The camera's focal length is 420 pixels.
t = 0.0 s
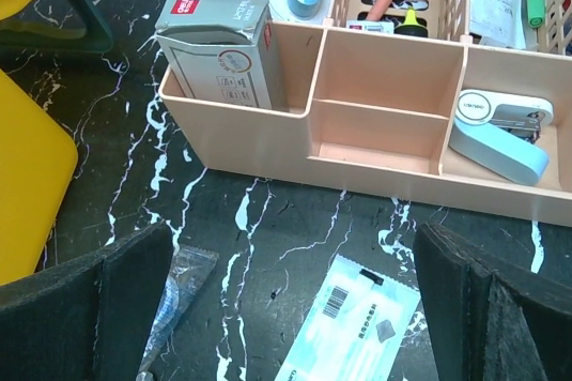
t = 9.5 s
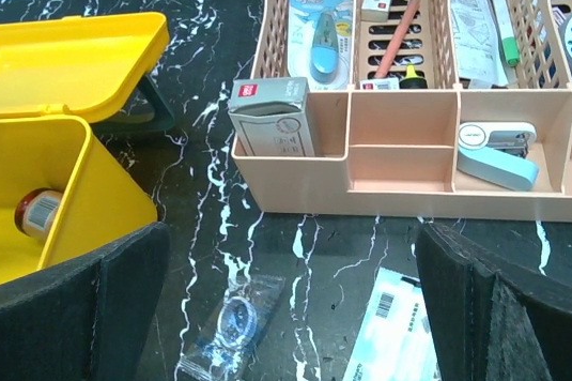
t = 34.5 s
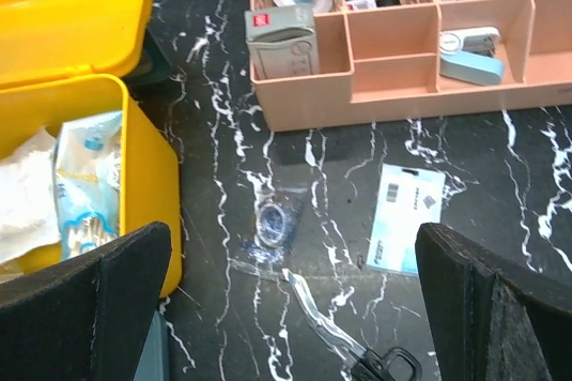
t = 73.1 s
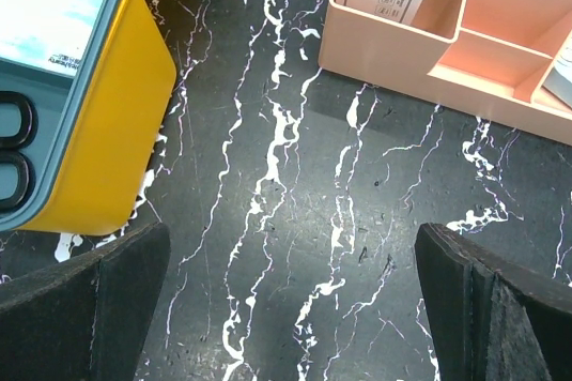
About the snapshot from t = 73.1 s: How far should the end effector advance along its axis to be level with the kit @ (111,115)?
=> 97 mm.
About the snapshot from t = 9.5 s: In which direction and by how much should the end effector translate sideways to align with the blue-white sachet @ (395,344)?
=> 67 mm to the right.
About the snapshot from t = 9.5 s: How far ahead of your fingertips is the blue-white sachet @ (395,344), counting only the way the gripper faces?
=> 21 mm.
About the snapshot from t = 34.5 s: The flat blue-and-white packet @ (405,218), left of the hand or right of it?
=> Right.
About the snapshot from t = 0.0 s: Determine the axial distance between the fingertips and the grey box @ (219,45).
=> 108 mm.
